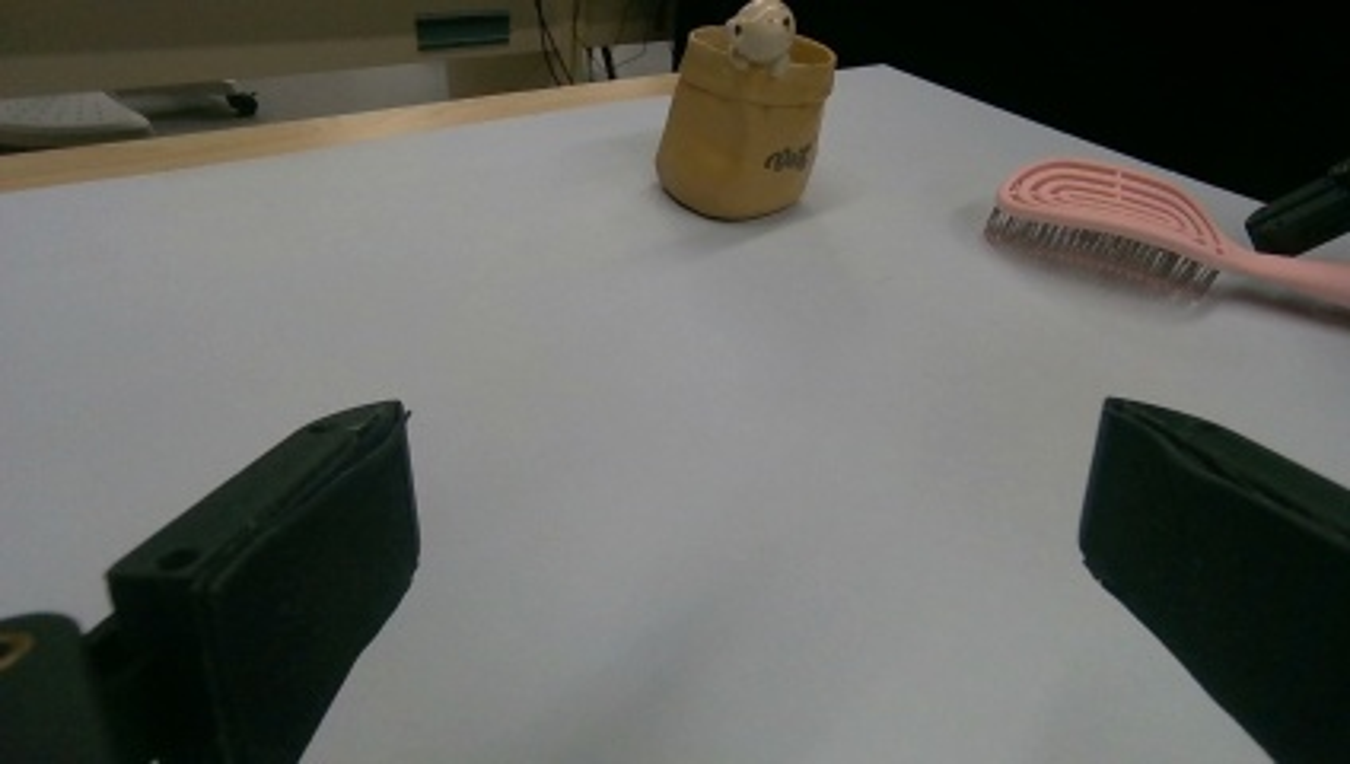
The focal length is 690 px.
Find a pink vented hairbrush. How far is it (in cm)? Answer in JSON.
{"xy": [1084, 211], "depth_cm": 35.9}
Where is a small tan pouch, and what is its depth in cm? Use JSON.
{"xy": [743, 119], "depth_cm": 32.3}
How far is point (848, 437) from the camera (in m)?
0.240
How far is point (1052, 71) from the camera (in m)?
1.119
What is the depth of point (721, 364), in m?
0.263
